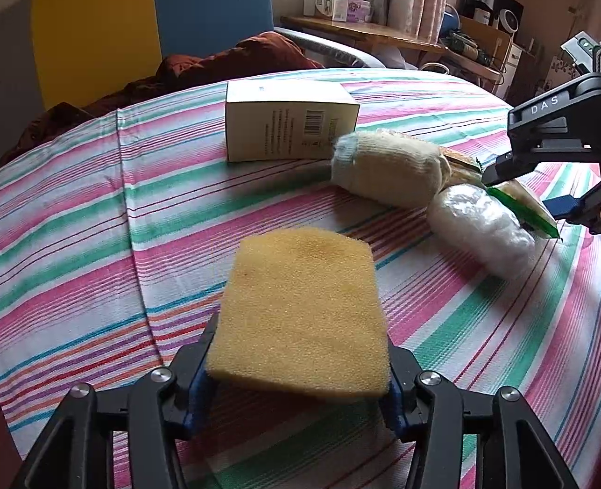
Input: Which one is deeper in the image, the rolled cream sock at (389,168) or the yellow sponge at (300,316)?
Output: the rolled cream sock
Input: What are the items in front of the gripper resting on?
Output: A multicoloured striped cloth
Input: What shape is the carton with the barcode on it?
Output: A rectangular box
Input: the depth at the point at (164,255)?
Output: approximately 14 centimeters
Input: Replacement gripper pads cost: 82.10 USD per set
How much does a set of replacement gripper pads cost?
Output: A set of replacement gripper pads costs 82.10 USD.
Input: Is the point at (233,353) further away from the camera than the striped tablecloth at (77,218)? Return a boolean.
Output: false
Input: Between the point at (277,361) and the cream box at (291,124), which is at greater depth?
Output: the cream box at (291,124)
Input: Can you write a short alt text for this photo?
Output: Black gripper jaws reach around a soft-looking tan block, with a few household items lying farther back.
